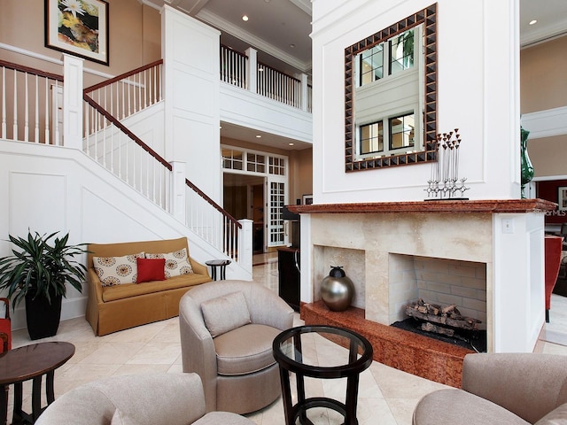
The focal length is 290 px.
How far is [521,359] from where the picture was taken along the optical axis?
132 cm

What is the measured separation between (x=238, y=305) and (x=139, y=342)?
1.49 metres

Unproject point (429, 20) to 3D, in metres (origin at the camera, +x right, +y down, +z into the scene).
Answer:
(1.28, -1.68, 2.54)

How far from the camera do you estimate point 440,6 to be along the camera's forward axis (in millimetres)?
2475

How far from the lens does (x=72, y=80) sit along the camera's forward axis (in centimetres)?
376

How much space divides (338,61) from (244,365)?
3.17m

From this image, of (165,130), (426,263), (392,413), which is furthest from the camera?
(165,130)

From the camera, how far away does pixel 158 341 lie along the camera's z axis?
2.99 meters

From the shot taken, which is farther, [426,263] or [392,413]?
[426,263]

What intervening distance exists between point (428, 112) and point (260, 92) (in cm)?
527

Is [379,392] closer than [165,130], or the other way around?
[379,392]

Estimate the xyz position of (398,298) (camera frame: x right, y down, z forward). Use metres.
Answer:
(1.11, 0.84, 2.81)

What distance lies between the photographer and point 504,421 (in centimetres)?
118

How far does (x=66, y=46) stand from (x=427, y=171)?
21.4ft

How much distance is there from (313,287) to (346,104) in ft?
6.94

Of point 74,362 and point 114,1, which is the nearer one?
point 74,362

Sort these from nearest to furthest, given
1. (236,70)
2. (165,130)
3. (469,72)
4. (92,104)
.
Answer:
1. (469,72)
2. (92,104)
3. (165,130)
4. (236,70)

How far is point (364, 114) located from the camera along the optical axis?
3074mm

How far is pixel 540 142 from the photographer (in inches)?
286

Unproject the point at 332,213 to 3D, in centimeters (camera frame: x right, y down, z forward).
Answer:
(54, 1, 318)

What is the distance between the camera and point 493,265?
2.09 metres

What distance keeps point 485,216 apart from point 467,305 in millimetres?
1055

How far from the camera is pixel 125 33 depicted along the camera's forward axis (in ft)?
19.9
